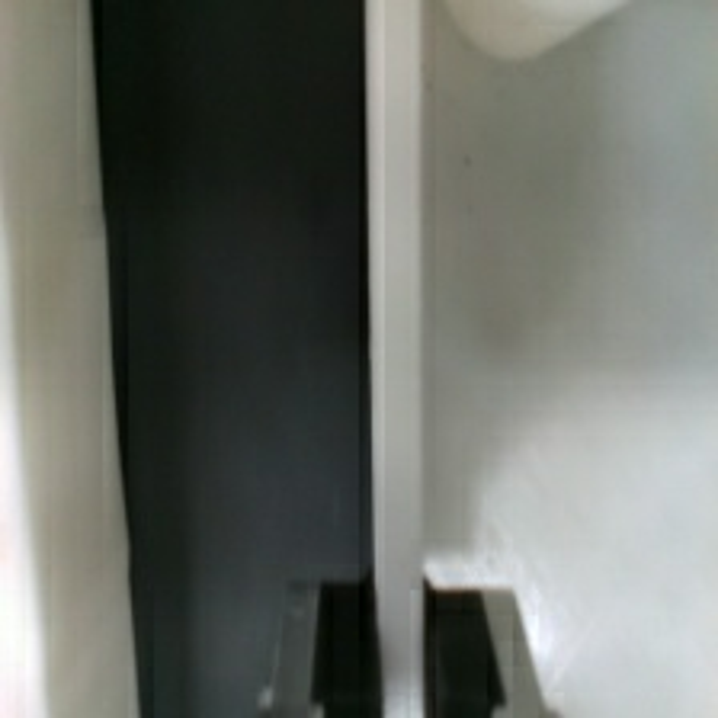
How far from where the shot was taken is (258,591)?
0.417 feet

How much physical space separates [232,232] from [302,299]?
1.9 cm

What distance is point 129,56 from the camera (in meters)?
0.116

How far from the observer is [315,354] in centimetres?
11.9

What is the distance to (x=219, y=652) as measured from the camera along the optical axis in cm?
13.0

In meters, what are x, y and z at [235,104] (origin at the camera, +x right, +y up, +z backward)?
(-0.029, 0.032, -0.115)

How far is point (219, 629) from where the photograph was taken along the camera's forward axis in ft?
0.425

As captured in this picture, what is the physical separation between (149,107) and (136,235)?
0.056 feet

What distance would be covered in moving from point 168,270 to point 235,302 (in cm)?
1.7

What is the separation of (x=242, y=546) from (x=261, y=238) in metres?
0.044

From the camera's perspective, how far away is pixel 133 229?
12.1cm

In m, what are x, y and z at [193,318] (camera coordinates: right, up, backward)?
(-0.041, 0.005, -0.122)

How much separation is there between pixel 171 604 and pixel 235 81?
7.5 cm

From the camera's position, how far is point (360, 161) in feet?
0.370

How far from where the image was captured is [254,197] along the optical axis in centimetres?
11.6

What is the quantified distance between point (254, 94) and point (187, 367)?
4.0 cm

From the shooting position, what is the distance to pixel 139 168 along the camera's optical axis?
11.9 centimetres

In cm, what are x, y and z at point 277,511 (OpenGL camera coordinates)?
(-2.1, -2.2, -12.4)
